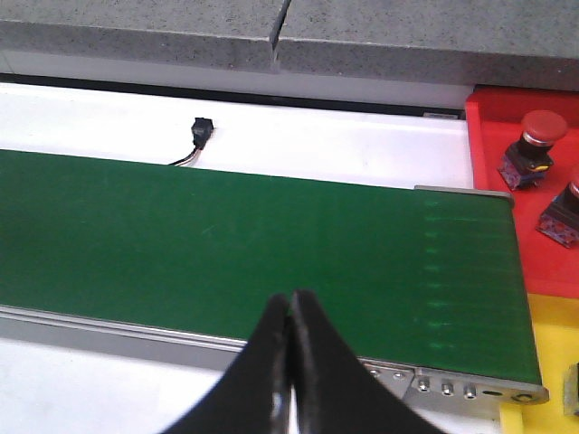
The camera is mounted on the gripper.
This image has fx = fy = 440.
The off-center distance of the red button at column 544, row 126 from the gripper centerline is 221 mm to the right.
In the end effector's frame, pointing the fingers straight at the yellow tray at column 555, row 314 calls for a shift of 208 mm to the right and 133 mm down.
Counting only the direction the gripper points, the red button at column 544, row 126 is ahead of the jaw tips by 299 mm.
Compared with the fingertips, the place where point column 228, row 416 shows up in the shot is lower.
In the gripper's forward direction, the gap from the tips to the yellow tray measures 207 mm.
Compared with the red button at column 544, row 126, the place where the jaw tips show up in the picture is lower.
